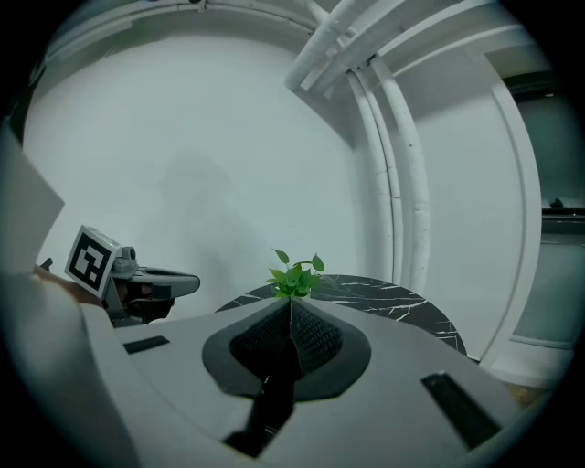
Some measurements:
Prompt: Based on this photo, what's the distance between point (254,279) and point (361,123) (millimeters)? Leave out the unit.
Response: 1302

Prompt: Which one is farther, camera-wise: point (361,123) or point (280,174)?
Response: point (361,123)

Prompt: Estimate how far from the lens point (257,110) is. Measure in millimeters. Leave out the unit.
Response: 645

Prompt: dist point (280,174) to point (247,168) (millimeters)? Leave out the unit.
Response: 178

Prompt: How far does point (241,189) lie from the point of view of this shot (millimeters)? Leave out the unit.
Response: 635

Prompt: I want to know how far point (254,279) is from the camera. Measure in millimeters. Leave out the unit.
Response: 666

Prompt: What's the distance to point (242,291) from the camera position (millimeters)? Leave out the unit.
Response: 634

